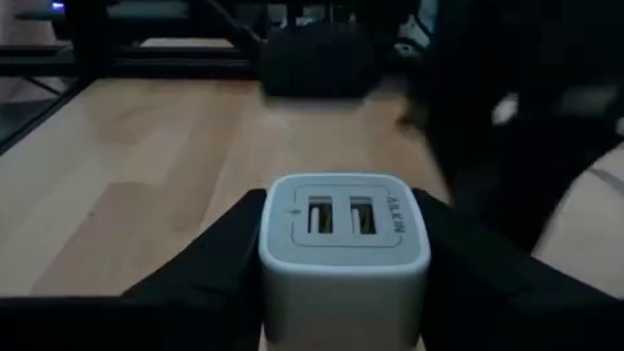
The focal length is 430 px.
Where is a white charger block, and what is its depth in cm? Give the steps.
Position in the image: (344, 251)
Opposite edges: (262, 270), (427, 270)
Apparent size = 427 - 262 = 165 px
Real size: about 2.8 cm
Distance from the camera = focal length * real size / apparent size = 430 * 2.8 / 165 = 7.3 cm
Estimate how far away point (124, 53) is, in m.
0.541
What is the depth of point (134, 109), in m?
0.446
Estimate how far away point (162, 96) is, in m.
0.473
